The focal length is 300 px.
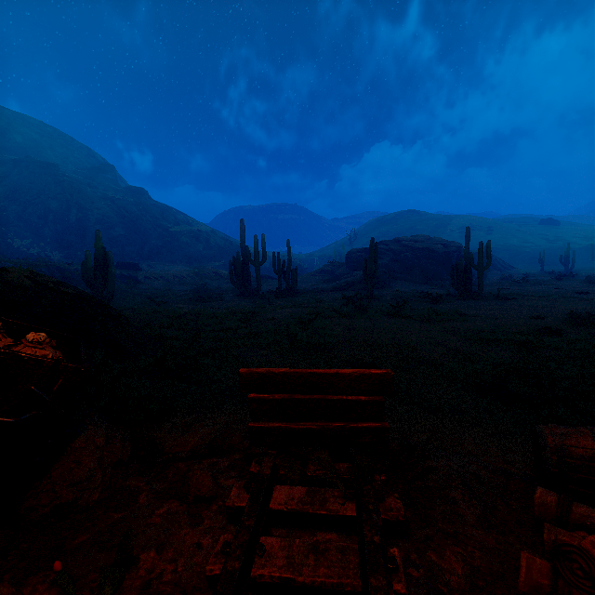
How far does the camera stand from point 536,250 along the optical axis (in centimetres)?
6109

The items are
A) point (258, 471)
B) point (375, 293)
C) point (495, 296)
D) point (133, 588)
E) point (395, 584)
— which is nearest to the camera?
point (395, 584)

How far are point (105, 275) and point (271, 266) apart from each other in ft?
132

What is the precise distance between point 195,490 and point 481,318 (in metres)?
11.2

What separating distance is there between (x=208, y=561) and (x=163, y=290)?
27617 mm

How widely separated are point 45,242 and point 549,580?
2009 inches

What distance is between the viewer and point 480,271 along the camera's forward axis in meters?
15.9

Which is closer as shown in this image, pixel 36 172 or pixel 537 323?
pixel 537 323

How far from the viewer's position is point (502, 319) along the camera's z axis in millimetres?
10391

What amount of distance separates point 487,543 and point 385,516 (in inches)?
25.6

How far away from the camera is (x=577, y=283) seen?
22.3m

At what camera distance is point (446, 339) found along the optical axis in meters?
7.99

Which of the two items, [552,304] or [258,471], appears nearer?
[258,471]

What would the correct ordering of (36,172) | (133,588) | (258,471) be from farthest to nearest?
(36,172) → (258,471) → (133,588)

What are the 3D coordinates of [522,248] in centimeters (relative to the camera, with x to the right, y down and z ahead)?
(4717, -1025, 6250)

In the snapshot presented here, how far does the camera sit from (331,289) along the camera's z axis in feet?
74.4

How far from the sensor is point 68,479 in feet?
7.33

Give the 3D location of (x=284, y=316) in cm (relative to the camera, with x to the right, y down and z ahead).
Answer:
(-57, 81, 1264)

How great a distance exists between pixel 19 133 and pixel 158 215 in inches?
1430

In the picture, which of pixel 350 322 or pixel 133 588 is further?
pixel 350 322

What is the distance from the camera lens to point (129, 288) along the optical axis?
2553 centimetres

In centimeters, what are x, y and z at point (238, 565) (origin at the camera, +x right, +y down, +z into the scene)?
(-30, 136, 151)

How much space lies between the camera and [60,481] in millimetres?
2213
